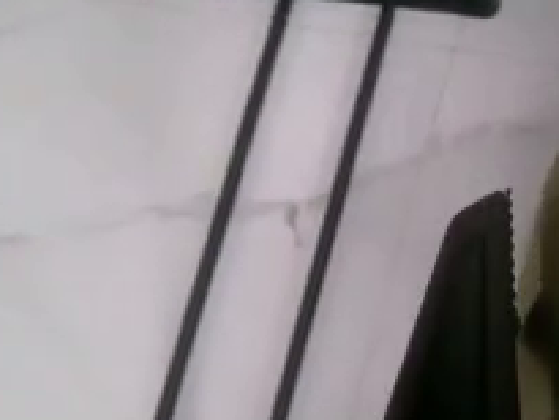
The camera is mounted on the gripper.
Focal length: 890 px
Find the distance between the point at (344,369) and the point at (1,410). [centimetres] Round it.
46 centimetres.
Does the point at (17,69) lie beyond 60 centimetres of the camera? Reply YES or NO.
YES.
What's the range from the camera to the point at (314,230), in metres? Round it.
1.13 metres.
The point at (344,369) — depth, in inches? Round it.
42 inches.
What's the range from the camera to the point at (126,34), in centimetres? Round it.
132 centimetres.
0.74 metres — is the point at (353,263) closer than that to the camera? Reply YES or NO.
NO.
